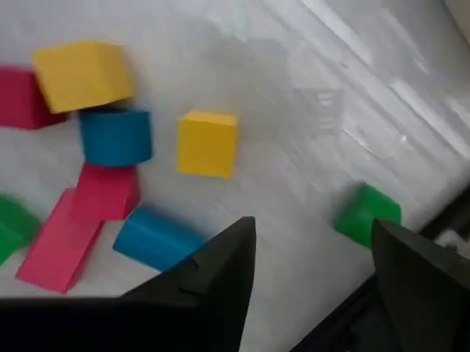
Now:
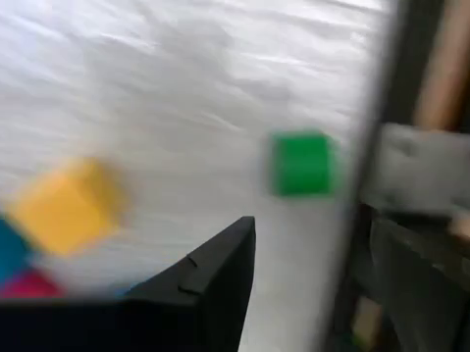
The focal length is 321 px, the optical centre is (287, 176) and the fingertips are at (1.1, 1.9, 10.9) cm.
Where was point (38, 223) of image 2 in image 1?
[183, 137]
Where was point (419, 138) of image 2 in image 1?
[462, 249]
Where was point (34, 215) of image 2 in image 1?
[184, 128]
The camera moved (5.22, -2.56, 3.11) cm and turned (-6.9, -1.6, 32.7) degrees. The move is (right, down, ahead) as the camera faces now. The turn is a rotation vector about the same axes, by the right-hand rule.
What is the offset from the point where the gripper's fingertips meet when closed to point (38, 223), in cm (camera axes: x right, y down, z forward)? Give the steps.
Same point in image 1: (183, 137)
Lens distortion: small
With the camera's turn undone = (183, 137) rotated by (6.9, 1.6, -32.7) degrees = (176, 160)
Disparity in x = 176 − 38 = 138 px
Pixels from centre = 176 − 287 = -111 px
Depth = (focal length × move right − pixels from centre × move ahead) / disparity = (321 × 5.22 − (-111) × 3.11) / 138 = (1675.62 − (-345.21)) / 138 = 2020.83 / 138 = 14.6 cm
Right of the camera ≈ -11.5 cm
Down from the camera ≈ 2.2 cm
From the fingertips = (right, down, depth) − fingertips = (-11.5, 2.2, 14.6) − (1.1, 1.9, 10.9) = (-12.6, 0.3, 3.7) cm
Between the fingers? no
